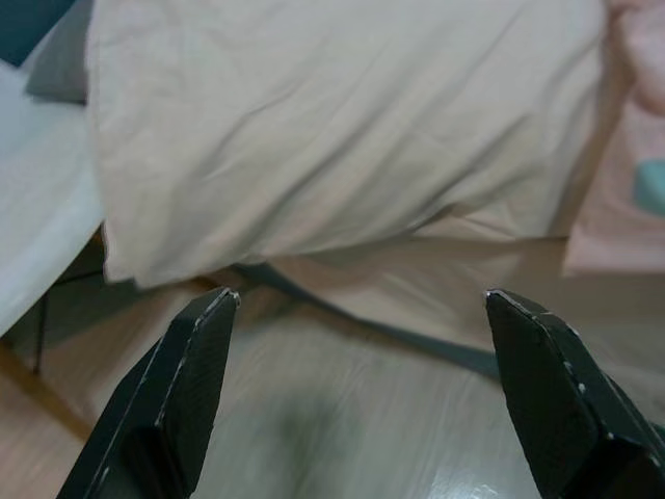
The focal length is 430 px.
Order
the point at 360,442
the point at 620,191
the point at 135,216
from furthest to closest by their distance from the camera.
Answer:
the point at 360,442 → the point at 135,216 → the point at 620,191

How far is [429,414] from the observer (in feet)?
2.164

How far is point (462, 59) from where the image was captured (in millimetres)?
290

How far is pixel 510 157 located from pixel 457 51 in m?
0.082

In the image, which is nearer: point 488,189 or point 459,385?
point 488,189

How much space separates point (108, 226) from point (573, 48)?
0.369 m

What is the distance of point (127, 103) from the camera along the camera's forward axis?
0.325 metres

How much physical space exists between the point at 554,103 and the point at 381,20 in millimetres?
133

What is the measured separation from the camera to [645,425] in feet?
0.217

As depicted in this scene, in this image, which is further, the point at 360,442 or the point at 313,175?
the point at 360,442

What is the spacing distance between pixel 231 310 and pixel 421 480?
2.036 ft

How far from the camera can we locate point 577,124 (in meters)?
0.290

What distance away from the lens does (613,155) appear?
273 millimetres

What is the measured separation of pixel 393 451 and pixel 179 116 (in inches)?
21.95

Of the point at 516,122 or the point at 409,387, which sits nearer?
the point at 516,122

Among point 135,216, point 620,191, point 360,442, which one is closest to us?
point 620,191

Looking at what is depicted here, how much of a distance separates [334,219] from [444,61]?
0.135 m

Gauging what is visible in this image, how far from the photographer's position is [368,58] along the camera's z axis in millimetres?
294

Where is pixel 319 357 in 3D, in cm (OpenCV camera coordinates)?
(-2.8, 19.1, 74.2)

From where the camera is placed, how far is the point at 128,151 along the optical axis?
12.73 inches

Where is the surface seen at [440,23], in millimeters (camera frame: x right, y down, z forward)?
(74, -158, 296)

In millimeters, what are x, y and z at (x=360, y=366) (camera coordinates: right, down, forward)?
(42, 201, 721)

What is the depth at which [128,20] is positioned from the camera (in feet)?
1.130
